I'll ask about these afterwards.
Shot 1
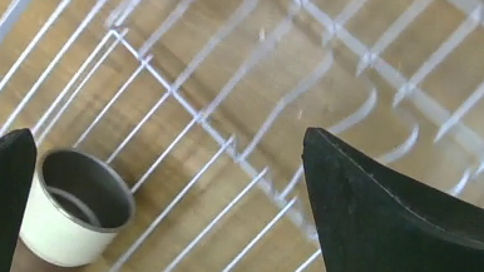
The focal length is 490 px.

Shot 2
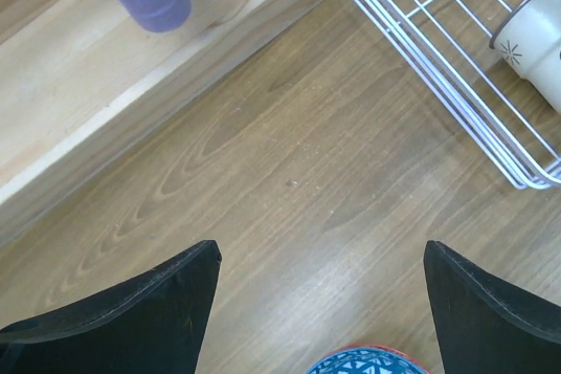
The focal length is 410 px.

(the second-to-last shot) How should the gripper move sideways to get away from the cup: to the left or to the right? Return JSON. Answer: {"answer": "right"}
